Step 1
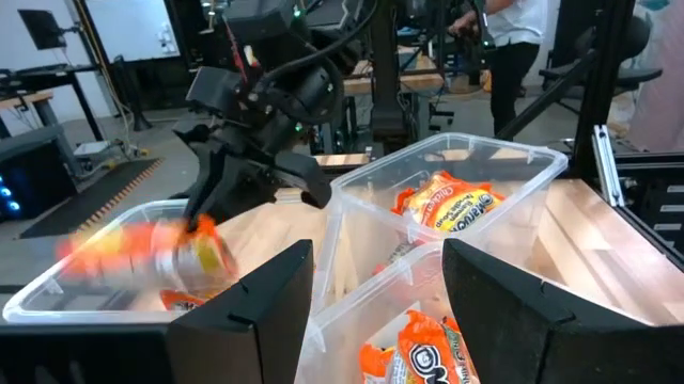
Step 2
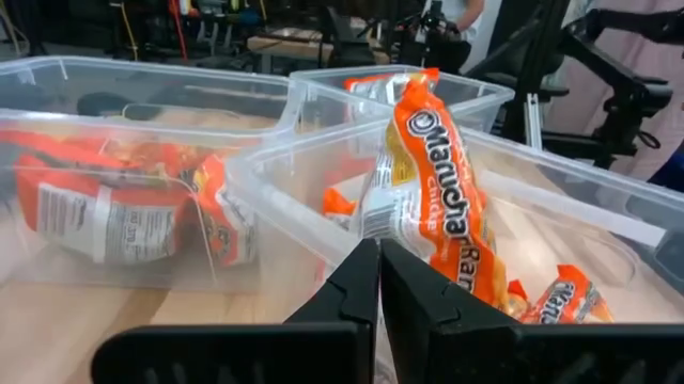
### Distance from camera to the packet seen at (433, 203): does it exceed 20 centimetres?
No

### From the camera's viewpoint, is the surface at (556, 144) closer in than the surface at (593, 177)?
No

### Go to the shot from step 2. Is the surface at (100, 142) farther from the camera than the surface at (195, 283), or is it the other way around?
The surface at (195, 283) is the farther one.

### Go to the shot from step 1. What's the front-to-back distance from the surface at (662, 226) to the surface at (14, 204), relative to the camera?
Something like 203.3 centimetres.

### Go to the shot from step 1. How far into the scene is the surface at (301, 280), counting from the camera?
Around 8.9 centimetres.

